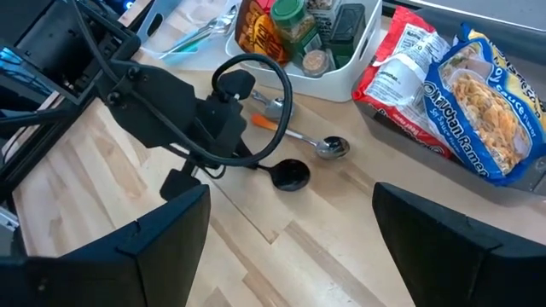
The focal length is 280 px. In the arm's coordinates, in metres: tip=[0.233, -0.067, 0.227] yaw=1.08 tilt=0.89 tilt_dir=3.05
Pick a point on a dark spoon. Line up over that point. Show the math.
Dark spoon: at (288, 173)
Going straight down, the gripper lands at: (377, 252)
Gap right in the image ≈ -0.096 m
Gap up in the image ≈ 0.104 m
Image right, in the arm's axes = (cos(yaw), sin(yaw)) = (cos(1.08), sin(1.08)) = (0.471, 0.882)
Image up, in the arm's axes = (-sin(yaw), cos(yaw)) = (-0.882, 0.471)
Move = gap right · image right + gap up · image up = -0.096 · (0.471, 0.882) + 0.104 · (-0.882, 0.471) = (-0.137, -0.036) m
Goal = tip + move = (0.233, -0.067) + (-0.137, -0.036) = (0.096, -0.103) m
Length of the move = √((-0.137)² + (-0.036)²) = 0.142 m
Lined up before the move (within 0.02 m)? 0.142 ≥ 0.02, so no
